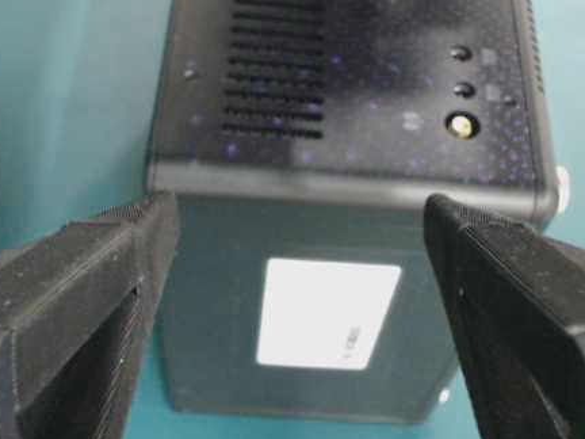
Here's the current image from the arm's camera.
box (x, y) - (350, 63)
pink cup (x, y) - not found
the spot at (259, 363) depth - 34.3 cm
